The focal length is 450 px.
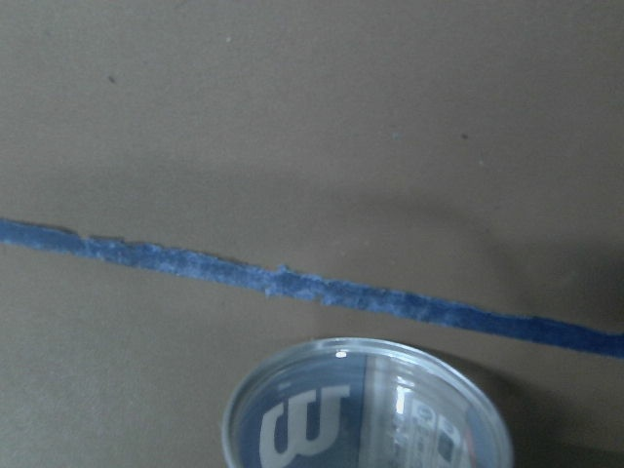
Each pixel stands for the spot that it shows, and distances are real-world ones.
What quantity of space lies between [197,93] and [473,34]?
0.081m

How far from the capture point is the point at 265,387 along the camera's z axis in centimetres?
15.2

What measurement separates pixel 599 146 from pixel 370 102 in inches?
2.66

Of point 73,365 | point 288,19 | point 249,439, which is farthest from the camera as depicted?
point 73,365

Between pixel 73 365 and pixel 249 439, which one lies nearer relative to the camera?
pixel 249 439

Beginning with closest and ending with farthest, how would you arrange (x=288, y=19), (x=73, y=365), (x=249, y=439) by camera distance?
(x=288, y=19), (x=249, y=439), (x=73, y=365)

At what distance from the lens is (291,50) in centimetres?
13.0

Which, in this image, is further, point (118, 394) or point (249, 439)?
point (118, 394)

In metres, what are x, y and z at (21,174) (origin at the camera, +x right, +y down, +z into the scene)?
(-0.096, -0.021, 0.150)

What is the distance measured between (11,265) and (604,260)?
200 mm

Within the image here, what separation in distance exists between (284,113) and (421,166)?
4.5 cm

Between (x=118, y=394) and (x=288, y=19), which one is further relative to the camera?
(x=118, y=394)

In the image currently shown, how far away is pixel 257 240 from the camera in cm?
15.1

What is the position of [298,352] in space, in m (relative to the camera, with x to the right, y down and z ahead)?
(-0.005, 0.039, 0.154)

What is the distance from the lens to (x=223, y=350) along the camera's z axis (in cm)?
16.6

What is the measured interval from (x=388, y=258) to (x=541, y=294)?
51mm

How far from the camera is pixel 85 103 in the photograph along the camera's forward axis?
0.141 metres

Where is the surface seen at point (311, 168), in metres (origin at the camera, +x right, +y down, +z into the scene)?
(0.000, -0.021, 0.141)

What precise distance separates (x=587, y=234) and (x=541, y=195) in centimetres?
2.0

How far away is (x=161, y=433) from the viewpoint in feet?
0.593

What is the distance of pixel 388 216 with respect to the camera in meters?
0.144

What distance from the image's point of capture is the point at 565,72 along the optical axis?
0.126 metres

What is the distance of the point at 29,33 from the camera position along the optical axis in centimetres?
13.5
